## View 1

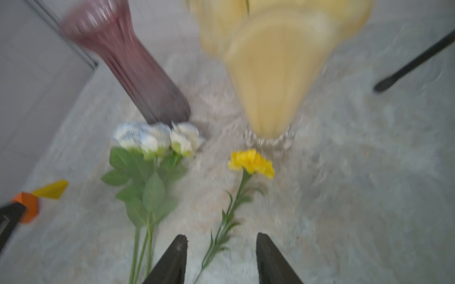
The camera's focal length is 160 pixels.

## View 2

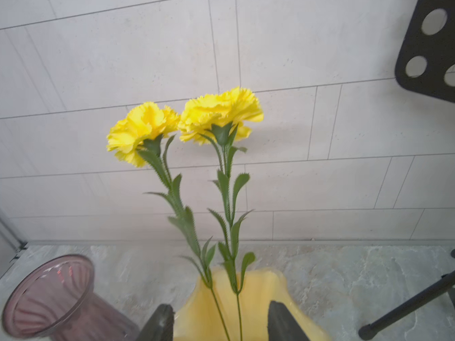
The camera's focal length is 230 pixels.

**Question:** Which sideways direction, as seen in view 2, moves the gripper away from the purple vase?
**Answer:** Right

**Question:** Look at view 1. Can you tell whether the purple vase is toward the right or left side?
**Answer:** Left

